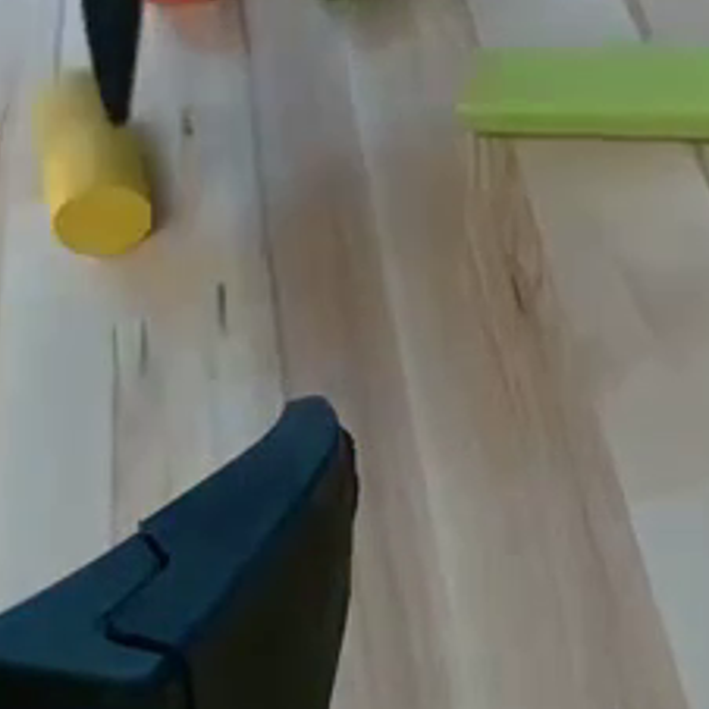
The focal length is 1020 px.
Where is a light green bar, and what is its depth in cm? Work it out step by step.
Location: (607, 92)
Edges: (603, 45), (603, 139)
Apparent span = 139 - 45 = 94 px
Physical span ≈ 2.5 cm
Distance = focal length · physical span / apparent span = 1020 · 2.5 / 94 = 27.1 cm
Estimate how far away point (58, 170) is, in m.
0.312
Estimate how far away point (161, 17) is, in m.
0.377
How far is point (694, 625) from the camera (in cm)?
20.1
